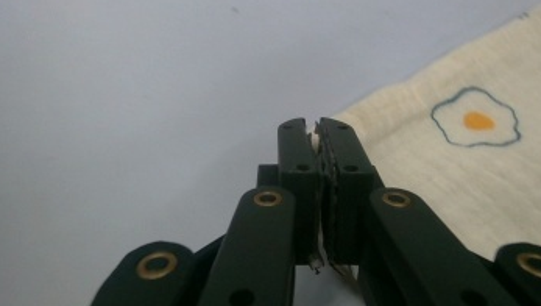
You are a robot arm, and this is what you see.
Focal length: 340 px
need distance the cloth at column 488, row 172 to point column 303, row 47 approximately 9 cm
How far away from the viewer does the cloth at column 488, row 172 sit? approximately 10 cm
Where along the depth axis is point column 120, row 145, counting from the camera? approximately 13 cm
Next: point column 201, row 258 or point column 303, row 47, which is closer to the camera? point column 201, row 258
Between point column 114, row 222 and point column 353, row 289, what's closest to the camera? point column 353, row 289
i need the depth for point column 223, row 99 approximately 14 cm
